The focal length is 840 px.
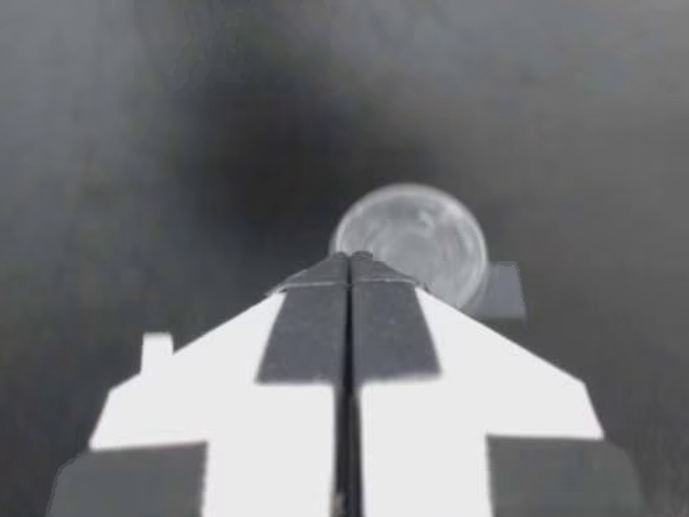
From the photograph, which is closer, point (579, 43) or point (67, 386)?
point (67, 386)

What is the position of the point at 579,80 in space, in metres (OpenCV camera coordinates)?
(0.087, -0.066, 0.306)

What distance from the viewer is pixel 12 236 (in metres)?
0.270

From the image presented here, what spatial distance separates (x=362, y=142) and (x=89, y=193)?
9.3cm

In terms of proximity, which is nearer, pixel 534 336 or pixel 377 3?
pixel 534 336

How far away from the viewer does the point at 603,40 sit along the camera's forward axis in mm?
316

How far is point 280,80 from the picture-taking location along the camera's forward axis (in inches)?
11.90

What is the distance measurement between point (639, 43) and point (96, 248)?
212 mm

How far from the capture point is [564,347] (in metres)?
0.256

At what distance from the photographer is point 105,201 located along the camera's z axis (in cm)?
27.7

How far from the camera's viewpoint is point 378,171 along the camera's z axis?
28.5 cm

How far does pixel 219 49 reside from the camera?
30.9 centimetres

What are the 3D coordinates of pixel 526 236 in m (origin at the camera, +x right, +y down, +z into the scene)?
(0.060, -0.007, 0.274)

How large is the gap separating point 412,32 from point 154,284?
0.449 feet

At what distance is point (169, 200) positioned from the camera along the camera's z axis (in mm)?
278

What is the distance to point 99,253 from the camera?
26.8 cm

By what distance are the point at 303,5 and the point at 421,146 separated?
78 millimetres

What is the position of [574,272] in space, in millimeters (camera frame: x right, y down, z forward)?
(74, 4, 268)

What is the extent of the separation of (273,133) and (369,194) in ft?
0.136
